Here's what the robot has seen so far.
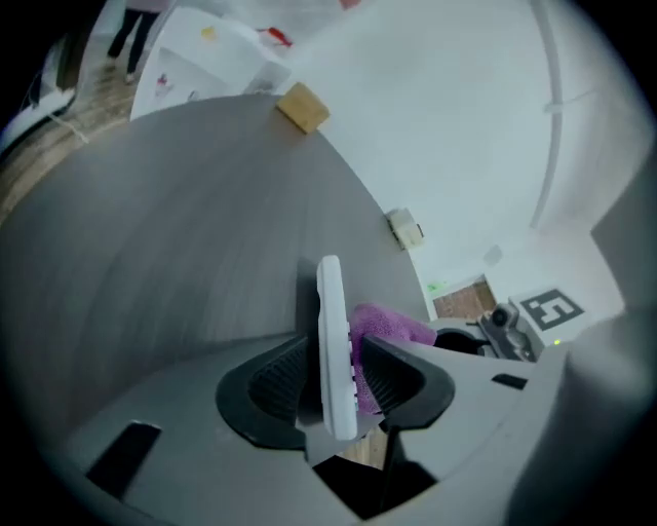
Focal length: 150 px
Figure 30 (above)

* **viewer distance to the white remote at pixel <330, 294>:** 108 mm
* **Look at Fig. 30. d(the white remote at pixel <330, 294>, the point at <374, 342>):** 43 mm
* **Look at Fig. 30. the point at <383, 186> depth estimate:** 685 mm
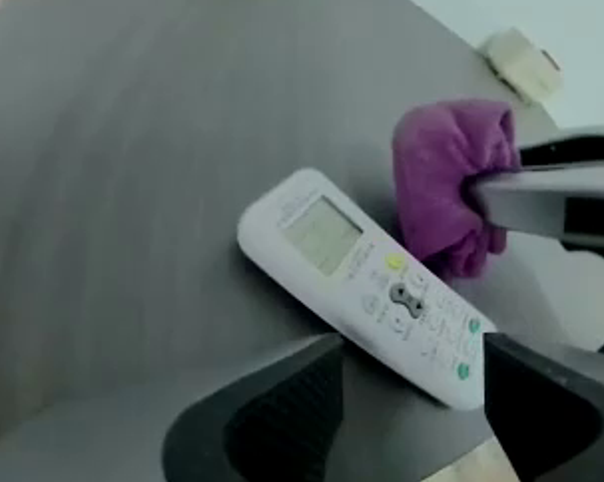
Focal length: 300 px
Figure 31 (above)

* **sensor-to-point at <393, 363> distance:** 115 mm
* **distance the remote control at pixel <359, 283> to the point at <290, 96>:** 135 mm
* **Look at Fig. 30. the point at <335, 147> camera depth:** 545 mm
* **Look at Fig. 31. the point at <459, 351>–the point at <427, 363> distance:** 19 mm
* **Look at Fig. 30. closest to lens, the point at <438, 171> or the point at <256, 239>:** The point at <256, 239>
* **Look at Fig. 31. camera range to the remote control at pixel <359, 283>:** 121 mm
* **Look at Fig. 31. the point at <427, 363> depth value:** 115 mm
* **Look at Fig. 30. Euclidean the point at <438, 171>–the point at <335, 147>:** 506 mm
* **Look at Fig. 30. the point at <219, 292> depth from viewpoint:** 74 mm
